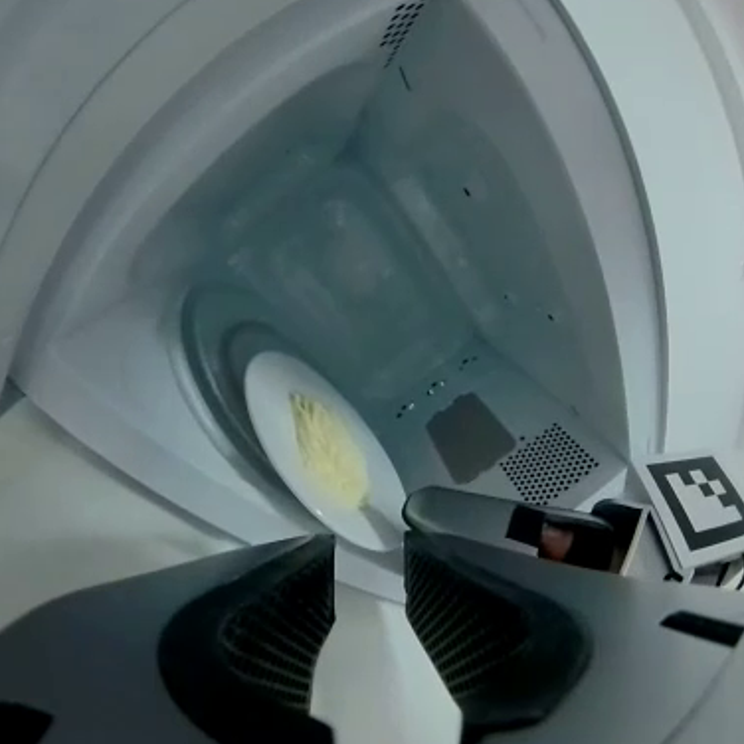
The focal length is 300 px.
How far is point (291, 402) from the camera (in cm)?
18.7
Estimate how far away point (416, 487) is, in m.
0.297
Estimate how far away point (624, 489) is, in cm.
19.5
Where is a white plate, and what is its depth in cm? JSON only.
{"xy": [274, 376], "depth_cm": 18.7}
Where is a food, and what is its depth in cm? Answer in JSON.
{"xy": [331, 458], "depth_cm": 18.5}
